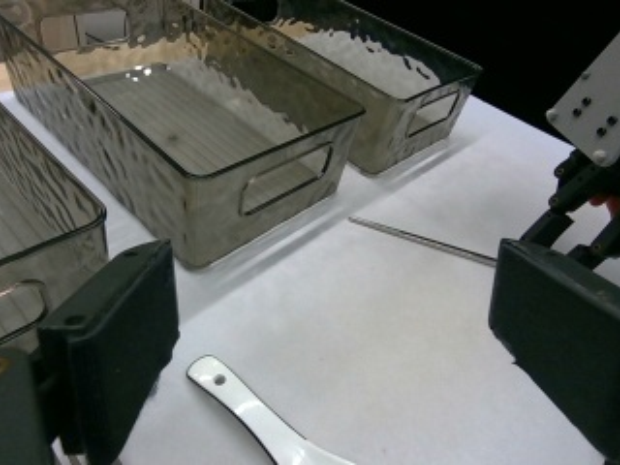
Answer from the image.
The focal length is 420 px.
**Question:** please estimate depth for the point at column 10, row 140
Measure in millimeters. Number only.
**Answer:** 235

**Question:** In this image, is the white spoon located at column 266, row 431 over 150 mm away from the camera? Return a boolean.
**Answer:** True

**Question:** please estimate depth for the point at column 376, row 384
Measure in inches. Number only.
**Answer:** 9.3

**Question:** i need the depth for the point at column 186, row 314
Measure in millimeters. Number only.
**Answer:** 242

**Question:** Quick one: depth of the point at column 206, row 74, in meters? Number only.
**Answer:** 0.409

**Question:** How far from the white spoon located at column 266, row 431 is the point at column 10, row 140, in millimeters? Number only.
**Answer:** 214

